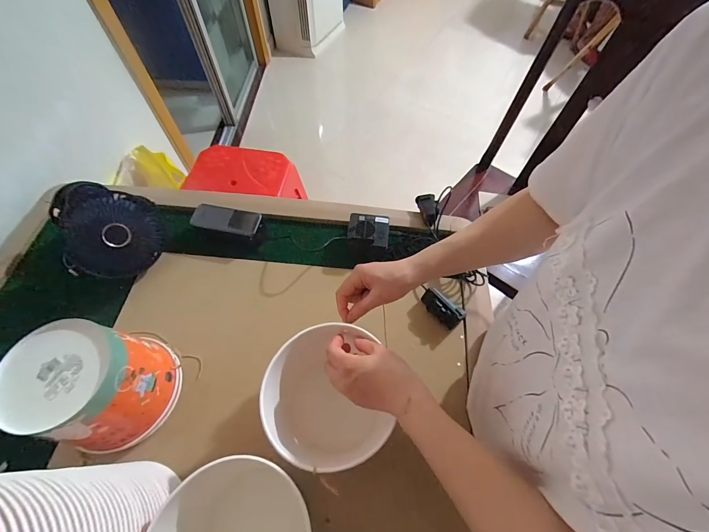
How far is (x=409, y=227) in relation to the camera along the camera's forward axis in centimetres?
66.4

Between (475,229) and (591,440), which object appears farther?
(475,229)

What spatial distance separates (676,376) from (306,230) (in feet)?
1.836

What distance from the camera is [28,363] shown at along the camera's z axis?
1.288ft

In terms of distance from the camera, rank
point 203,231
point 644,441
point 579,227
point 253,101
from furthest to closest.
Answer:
point 253,101
point 203,231
point 579,227
point 644,441

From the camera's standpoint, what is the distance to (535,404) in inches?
11.04

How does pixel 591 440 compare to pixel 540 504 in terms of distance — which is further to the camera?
pixel 540 504

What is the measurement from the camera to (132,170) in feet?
3.385

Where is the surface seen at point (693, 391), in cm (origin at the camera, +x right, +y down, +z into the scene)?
(16.8, 6.2, 16.2)

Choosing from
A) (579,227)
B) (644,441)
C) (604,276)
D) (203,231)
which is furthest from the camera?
(203,231)

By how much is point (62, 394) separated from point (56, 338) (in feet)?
0.245

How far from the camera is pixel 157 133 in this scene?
1.241m

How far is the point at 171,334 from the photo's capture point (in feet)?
1.812

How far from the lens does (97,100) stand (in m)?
1.076

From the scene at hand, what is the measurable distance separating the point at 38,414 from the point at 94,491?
0.107m

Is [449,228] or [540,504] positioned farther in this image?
[449,228]

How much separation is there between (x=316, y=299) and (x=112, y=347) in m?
0.305

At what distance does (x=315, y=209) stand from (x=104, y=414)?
46.7 centimetres

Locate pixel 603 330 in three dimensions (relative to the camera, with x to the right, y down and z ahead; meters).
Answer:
(0.173, 0.045, 0.226)

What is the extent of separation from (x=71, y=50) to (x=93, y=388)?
1.111m

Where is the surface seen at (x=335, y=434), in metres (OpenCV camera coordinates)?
(-0.026, 0.227, 0.441)

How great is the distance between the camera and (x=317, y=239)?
2.051 feet

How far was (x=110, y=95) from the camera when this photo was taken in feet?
3.547
